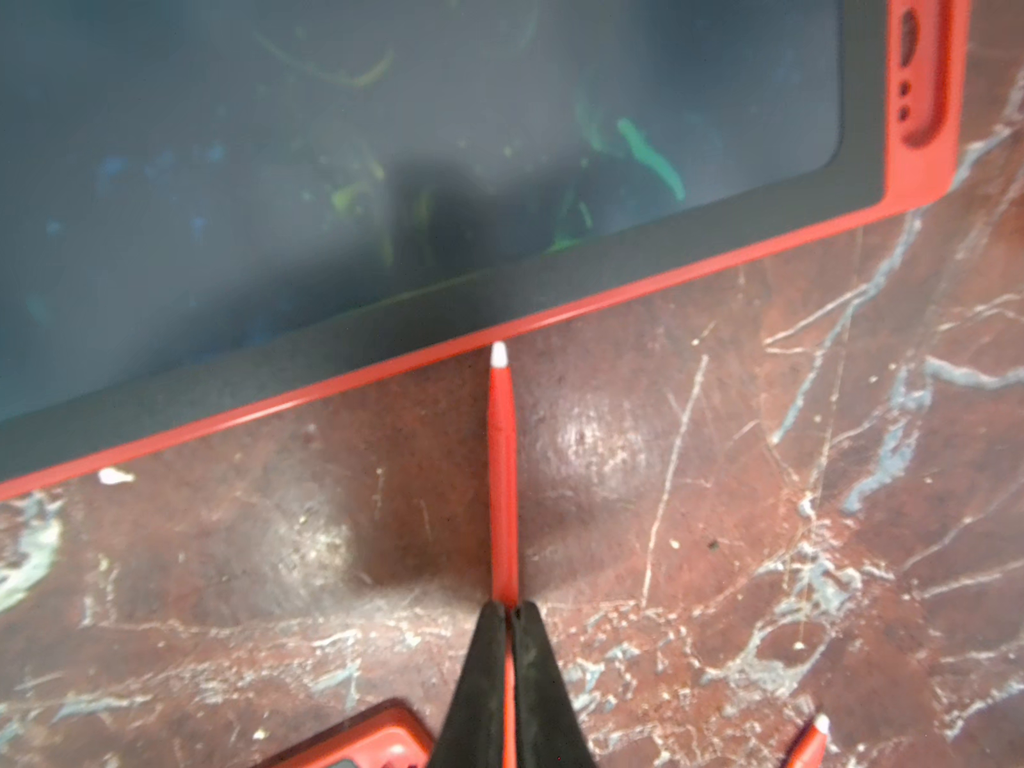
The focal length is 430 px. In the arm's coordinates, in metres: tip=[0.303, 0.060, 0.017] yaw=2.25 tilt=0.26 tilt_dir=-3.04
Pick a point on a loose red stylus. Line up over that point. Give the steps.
Loose red stylus: at (813, 737)
Spot straight below the gripper: (509, 624)
Offset right in the image ≈ 0.093 m
Offset up in the image ≈ -0.056 m
Image right, in the arm's axes = (cos(yaw), sin(yaw)) = (cos(2.25), sin(2.25)) = (-0.628, 0.778)
Image up, in the arm's axes = (-sin(yaw), cos(yaw)) = (-0.778, -0.628)
Move = offset right · image right + offset up · image up = 0.093 · (-0.628, 0.778) + (-0.056) · (-0.778, -0.628) = (-0.015, 0.108) m
New position = tip + move = (0.303, 0.060) + (-0.015, 0.108) = (0.288, 0.168) m
Distance to move = √((-0.015)² + 0.108²) = 0.109 m
Lined up before the move (within 0.02 m)? 0.109 ≥ 0.02, so no
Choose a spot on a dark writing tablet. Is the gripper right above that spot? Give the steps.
Dark writing tablet: at (367, 166)
Spot straight below the gripper: (509, 624)
Offset right in the image ≈ -0.025 m
Offset up in the image ≈ 0.086 m
Image right, in the arm's axes = (cos(yaw), sin(yaw)) = (cos(2.25), sin(2.25)) = (-0.628, 0.778)
Image up, in the arm's axes = (-sin(yaw), cos(yaw)) = (-0.778, -0.628)
Move = offset right · image right + offset up · image up = -0.025 · (-0.628, 0.778) + 0.086 · (-0.778, -0.628) = (-0.051, -0.073) m
New position = tip + move = (0.303, 0.060) + (-0.051, -0.073) = (0.252, -0.013) m
Distance to move = √((-0.051)² + (-0.073)²) = 0.089 m
Lined up (within 0.02 m)? 0.089 ≥ 0.02, so no
